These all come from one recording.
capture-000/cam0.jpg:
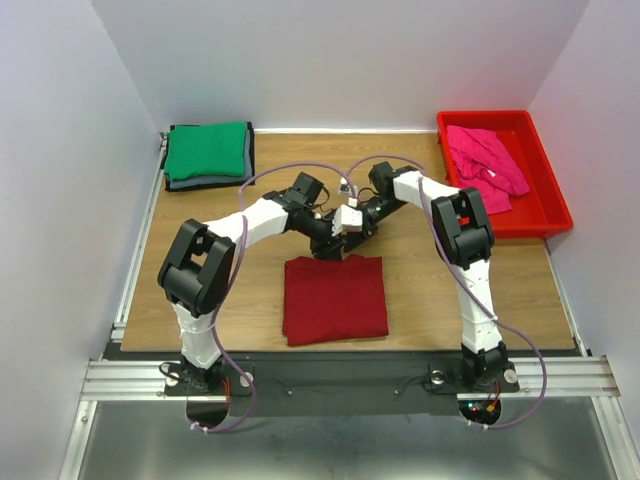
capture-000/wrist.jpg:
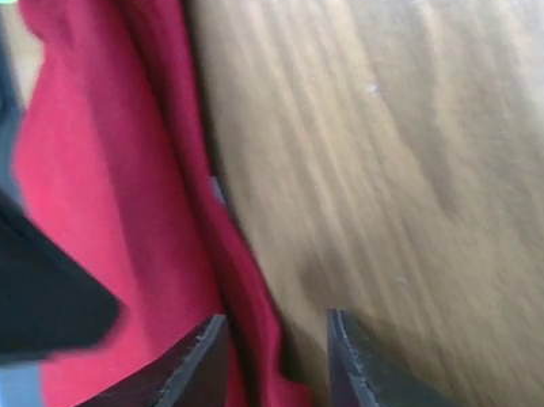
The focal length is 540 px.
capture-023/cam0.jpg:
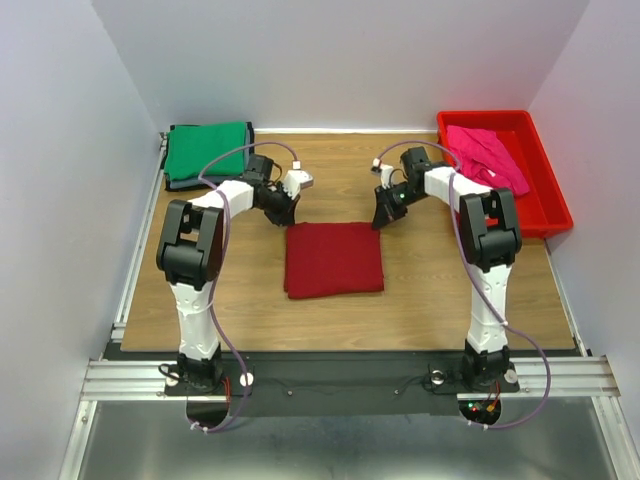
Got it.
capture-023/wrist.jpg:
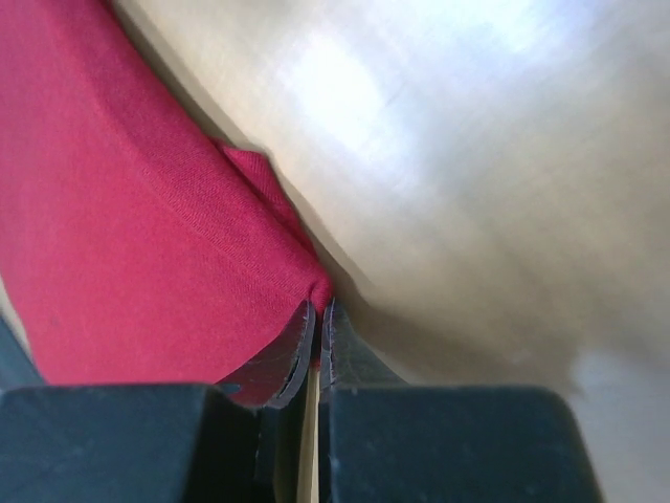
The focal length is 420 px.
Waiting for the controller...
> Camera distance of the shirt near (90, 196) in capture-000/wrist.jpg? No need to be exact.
25 cm
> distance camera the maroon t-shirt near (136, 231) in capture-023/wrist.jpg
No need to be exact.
18 cm
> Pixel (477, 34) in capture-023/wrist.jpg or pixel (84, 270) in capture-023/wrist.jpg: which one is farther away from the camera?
pixel (84, 270) in capture-023/wrist.jpg
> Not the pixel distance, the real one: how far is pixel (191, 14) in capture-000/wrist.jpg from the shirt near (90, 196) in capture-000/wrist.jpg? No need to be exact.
10 cm
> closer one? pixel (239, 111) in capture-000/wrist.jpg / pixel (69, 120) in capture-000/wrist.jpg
pixel (239, 111) in capture-000/wrist.jpg
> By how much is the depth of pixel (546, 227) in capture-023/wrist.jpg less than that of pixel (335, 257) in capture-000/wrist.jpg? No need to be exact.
4 cm
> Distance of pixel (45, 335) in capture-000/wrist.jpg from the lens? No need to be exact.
13 cm
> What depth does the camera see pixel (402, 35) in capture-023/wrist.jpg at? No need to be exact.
11 cm
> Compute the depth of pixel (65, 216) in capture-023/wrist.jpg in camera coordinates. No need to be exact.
21 cm
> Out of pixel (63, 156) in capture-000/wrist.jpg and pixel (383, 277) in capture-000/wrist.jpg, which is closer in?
pixel (383, 277) in capture-000/wrist.jpg
